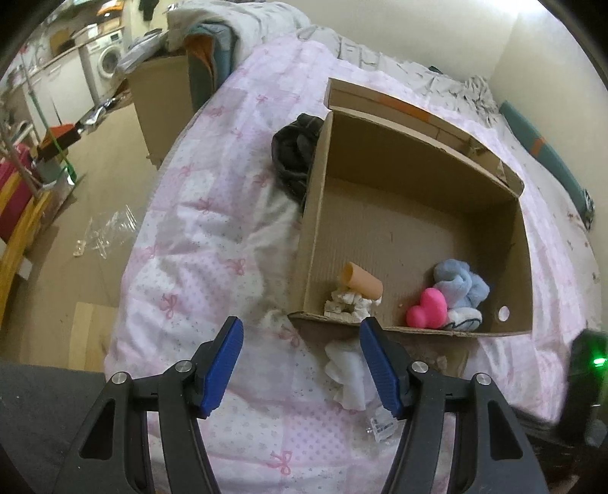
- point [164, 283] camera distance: 21.6 centimetres
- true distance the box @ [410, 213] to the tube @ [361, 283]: 15.0 centimetres
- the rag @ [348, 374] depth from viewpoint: 17.8 centimetres
